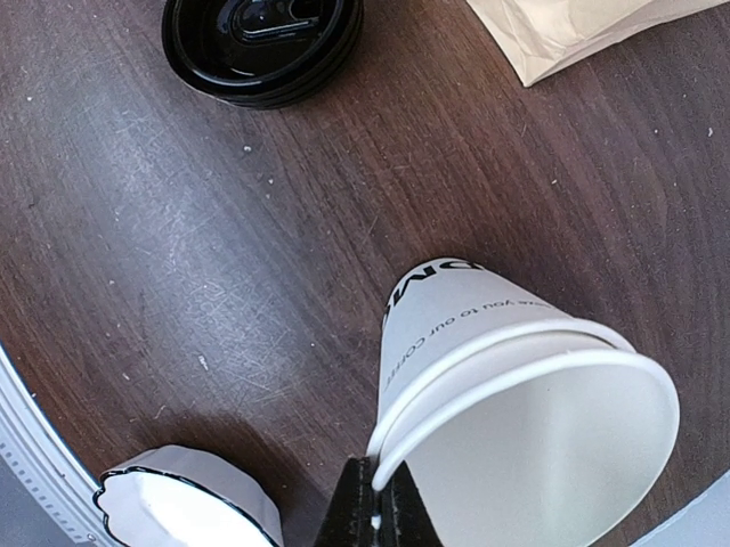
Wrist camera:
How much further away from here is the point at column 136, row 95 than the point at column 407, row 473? About 3.9 inches.
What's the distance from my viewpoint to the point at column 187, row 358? About 8.3 inches.
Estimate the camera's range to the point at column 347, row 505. About 2.7 inches.
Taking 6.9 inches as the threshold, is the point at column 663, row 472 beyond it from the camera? Yes.
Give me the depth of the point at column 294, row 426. About 8.6 inches.
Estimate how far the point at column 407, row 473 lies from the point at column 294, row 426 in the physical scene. About 6.1 inches.
